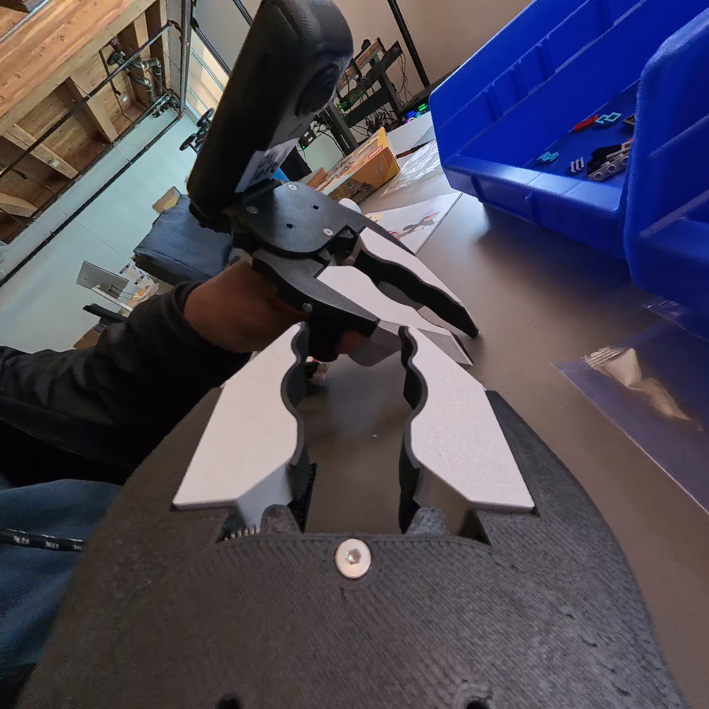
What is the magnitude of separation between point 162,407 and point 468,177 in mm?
316

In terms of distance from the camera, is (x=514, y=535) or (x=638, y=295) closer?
(x=514, y=535)

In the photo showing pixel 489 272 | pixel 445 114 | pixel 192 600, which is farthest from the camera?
pixel 445 114

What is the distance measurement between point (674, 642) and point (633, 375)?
0.094m

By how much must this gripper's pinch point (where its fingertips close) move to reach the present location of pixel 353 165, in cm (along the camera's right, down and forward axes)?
(0.0, -33.7, 40.2)

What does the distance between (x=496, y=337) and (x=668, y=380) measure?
0.265ft

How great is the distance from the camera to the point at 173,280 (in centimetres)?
104.0

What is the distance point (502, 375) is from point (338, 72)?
16.9 centimetres

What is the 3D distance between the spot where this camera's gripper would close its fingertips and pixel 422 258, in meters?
0.186

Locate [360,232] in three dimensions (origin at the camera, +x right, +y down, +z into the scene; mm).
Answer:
(4, -82, 199)

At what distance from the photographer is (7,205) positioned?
4.567 m

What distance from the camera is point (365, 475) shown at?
0.188 meters

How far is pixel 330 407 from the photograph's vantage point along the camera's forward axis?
9.86 inches

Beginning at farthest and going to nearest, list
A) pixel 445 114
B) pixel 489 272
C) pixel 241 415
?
1. pixel 445 114
2. pixel 489 272
3. pixel 241 415

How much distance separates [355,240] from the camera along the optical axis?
0.648ft

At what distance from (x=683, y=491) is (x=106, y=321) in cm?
187.3

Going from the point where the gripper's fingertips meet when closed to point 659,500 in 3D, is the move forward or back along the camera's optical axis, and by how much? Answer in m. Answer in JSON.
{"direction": "back", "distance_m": 0.047}

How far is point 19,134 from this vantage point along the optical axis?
3.910 m

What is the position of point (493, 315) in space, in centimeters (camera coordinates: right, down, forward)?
(9.5, -2.6, 20.3)

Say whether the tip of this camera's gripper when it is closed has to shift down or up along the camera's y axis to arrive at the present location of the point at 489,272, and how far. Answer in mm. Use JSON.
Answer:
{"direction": "up", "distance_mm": 49}

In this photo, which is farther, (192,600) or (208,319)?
(208,319)

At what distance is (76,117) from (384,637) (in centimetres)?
762.7

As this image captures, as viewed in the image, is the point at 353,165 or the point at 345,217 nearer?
the point at 345,217

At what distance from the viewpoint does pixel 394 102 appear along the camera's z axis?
2.576 m

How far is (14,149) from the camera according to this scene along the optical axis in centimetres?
413.1

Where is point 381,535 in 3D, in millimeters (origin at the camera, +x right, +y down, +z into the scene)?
(15, 98, 162)

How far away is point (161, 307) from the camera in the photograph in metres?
0.203
